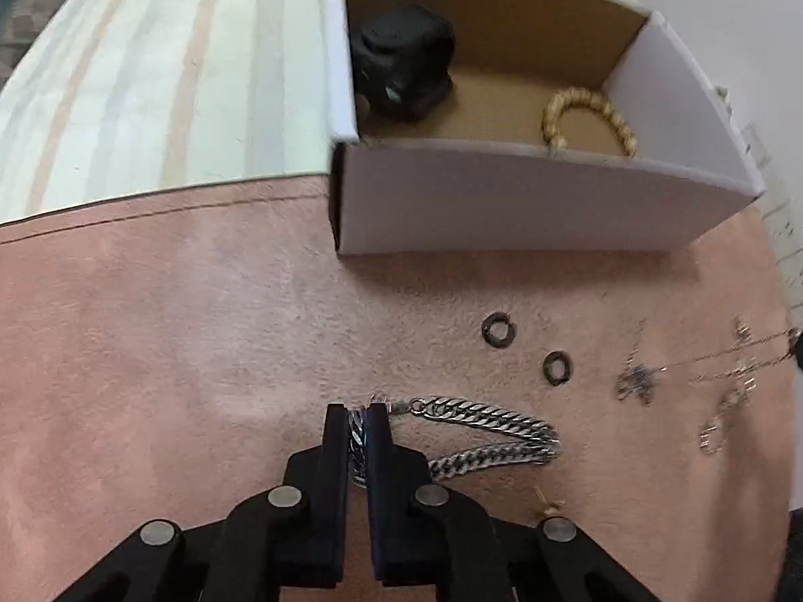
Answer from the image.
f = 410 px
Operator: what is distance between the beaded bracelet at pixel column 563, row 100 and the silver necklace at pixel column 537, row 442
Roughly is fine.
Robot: 7in.
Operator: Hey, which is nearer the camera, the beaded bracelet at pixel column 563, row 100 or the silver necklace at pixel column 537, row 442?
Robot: The silver necklace.
